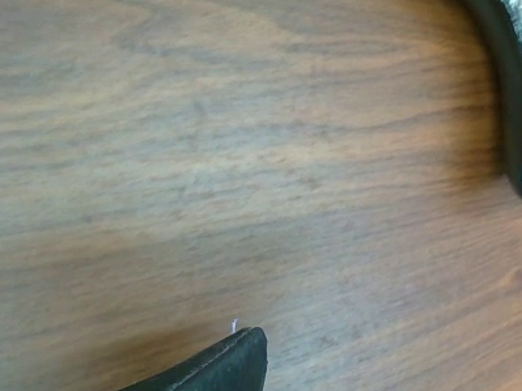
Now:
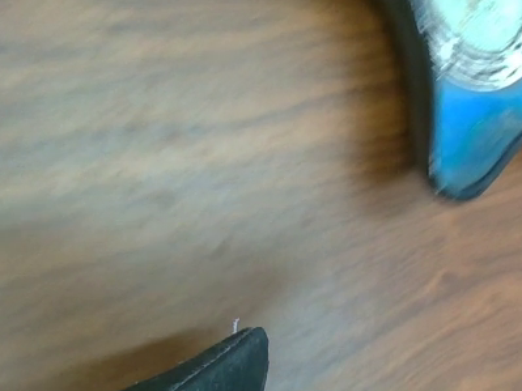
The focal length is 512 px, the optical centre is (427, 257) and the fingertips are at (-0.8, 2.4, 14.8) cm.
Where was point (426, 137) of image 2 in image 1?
[521, 150]
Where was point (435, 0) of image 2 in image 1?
out of view
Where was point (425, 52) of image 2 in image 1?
out of view
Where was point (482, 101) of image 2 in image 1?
out of view
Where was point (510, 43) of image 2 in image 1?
out of view
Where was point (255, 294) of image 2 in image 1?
[368, 266]
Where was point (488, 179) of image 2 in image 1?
out of view
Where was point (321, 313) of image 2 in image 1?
[416, 290]
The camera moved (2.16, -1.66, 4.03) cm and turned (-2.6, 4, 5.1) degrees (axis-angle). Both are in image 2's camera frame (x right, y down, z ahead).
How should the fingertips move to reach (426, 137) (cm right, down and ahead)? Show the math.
In image 1: (521, 150)
Lens distortion: small
Without the rotation = (521, 150) rotated by (2.6, -4, -5.1) degrees = (474, 120)
Disparity in x = 474 - 426 = 48 px
Pixels from centre = 474 - 427 = 47 px
Depth = (focal length · move right - pixels from centre · move ahead) / disparity = (512 · 2.16 - 47 · 4.03) / 48 = (1105.92 - 189.41) / 48 = 916.51 / 48 = 19.1 cm
Right of the camera = (x - centre x) · depth / focal length = (426 - 427) · 19.1 / 512 = 0.0 cm
Down from the camera = (y - centre y) · depth / focal length = (137 - 257) · 19.1 / 512 = -4.5 cm
From the fingertips = (right, down, depth) - fingertips = (0.0, -4.5, 19.1) - (-0.8, 2.4, 14.8) = (0.8, -6.9, 4.3) cm
Between the fingers? no
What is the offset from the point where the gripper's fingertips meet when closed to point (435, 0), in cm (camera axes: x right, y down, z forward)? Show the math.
In image 1: out of view, so can't triangulate
Depth by eye ≈ 22.6 cm
Right of the camera ≈ 0.3 cm
Down from the camera ≈ -11.5 cm
From the fingertips = (right, down, depth) - fingertips = (0.3, -11.5, 22.6) - (-0.8, 2.4, 14.8) = (1.1, -13.9, 7.8) cm
Between the fingers? no
